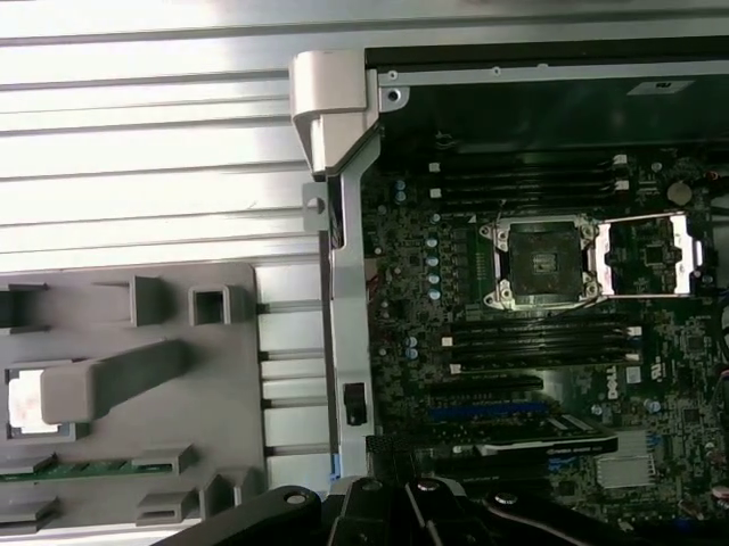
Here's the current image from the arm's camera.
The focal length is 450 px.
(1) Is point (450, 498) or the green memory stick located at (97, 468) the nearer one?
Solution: point (450, 498)
